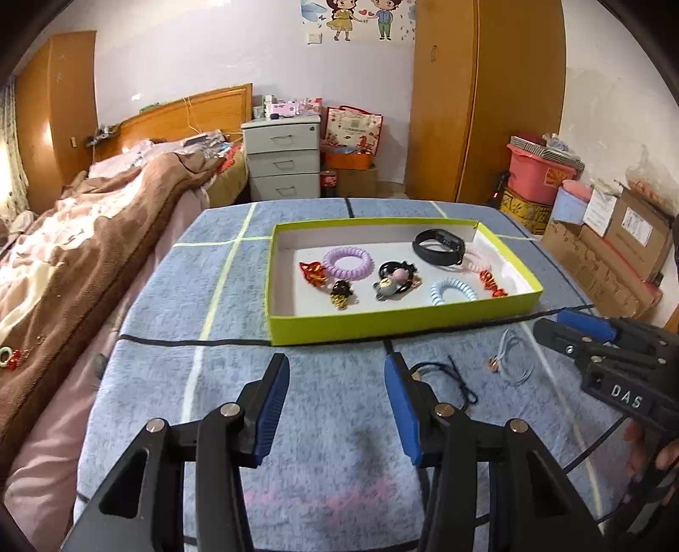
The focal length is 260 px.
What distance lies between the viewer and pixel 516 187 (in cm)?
85.4

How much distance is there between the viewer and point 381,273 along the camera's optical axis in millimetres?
262

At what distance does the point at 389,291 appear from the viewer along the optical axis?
0.238m

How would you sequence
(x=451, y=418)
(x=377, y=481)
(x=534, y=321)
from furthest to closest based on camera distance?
(x=534, y=321)
(x=377, y=481)
(x=451, y=418)

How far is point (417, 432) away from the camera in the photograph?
68 mm

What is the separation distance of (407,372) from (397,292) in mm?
153

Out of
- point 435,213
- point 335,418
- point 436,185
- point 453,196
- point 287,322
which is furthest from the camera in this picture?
point 436,185

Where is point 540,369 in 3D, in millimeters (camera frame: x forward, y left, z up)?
(179, -190, -71)

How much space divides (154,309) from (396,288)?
0.246 meters

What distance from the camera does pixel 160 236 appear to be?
1.754 ft

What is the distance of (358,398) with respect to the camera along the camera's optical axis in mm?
171

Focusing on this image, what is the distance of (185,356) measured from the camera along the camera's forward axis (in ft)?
0.613

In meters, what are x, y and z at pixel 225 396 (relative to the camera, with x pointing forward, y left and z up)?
(0.166, 0.079, -0.075)

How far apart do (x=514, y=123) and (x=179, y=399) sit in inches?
52.38

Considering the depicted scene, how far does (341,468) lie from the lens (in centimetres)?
13.3

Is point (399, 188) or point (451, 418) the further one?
point (399, 188)

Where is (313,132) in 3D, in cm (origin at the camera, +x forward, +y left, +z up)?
(110.5, 10.6, 78.3)

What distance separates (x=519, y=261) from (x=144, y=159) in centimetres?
173.1

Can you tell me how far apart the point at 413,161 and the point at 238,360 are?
168.4 centimetres

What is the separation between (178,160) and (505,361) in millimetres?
1097

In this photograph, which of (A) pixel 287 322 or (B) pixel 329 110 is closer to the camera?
(A) pixel 287 322

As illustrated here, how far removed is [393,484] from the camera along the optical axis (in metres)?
0.123
